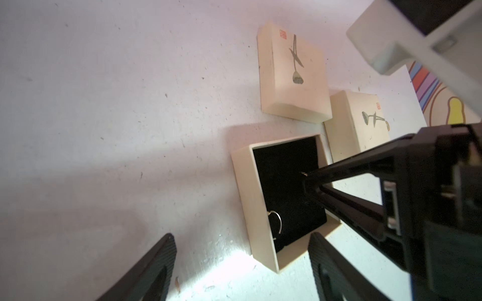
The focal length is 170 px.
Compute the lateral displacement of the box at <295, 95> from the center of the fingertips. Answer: Approximately 55 mm right.
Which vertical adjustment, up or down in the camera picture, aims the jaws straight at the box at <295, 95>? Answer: Move up in the image.
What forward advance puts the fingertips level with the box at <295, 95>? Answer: About 114 mm along the axis.
